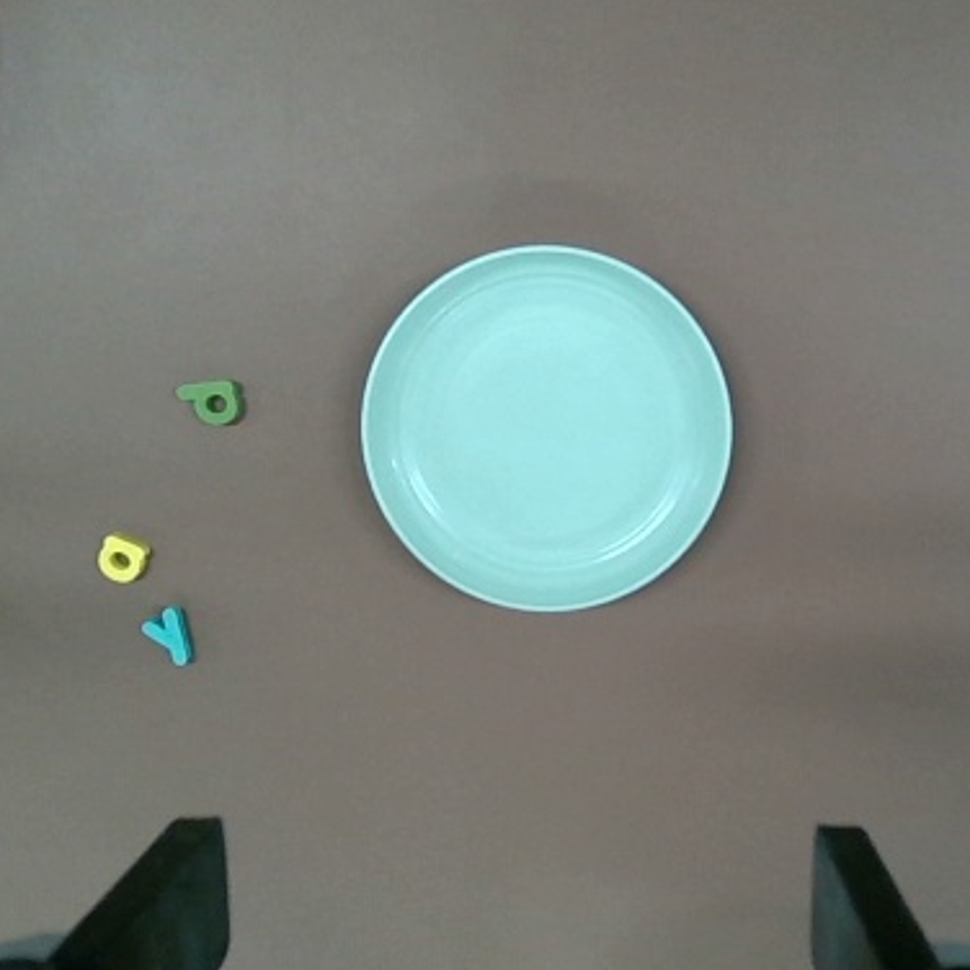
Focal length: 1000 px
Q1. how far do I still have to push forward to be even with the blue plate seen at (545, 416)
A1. 402 millimetres

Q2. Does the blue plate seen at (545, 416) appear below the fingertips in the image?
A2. no

